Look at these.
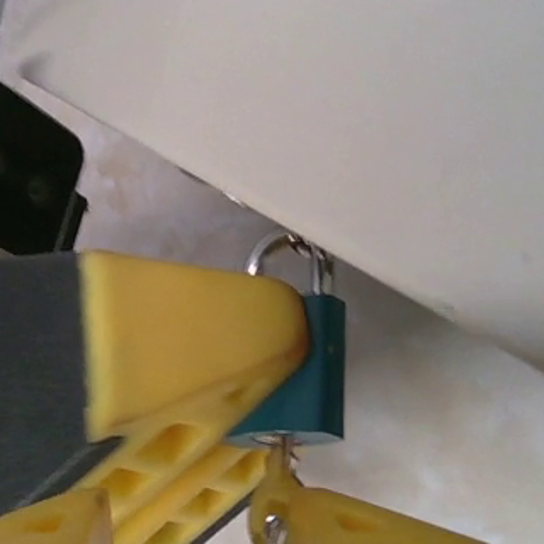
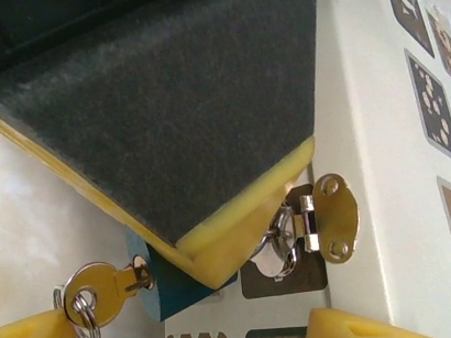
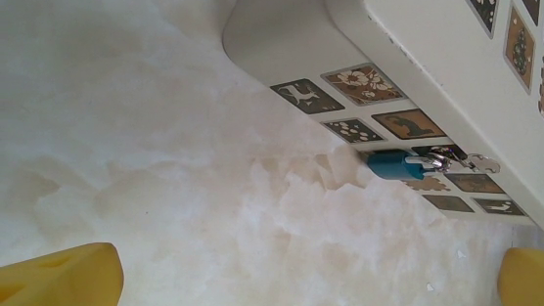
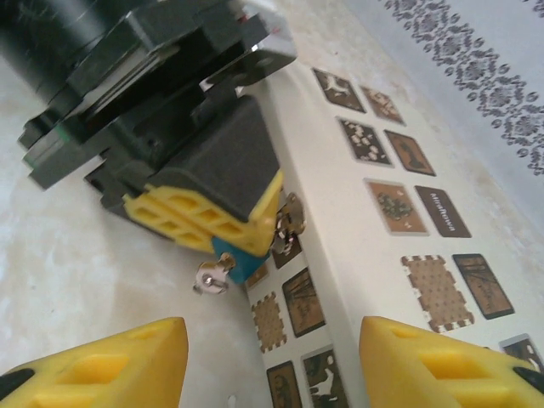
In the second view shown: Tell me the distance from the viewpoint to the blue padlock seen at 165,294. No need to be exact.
10 cm.

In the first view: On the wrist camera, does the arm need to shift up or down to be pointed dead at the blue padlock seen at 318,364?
Up.

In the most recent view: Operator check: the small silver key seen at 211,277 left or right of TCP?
Left.

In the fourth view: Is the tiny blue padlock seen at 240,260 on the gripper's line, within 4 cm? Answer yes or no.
Yes.

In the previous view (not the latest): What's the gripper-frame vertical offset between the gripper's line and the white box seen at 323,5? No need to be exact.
5 cm up.

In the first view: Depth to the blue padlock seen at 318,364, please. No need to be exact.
11 cm.

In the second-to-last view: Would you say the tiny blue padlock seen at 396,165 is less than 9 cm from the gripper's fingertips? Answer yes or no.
No.

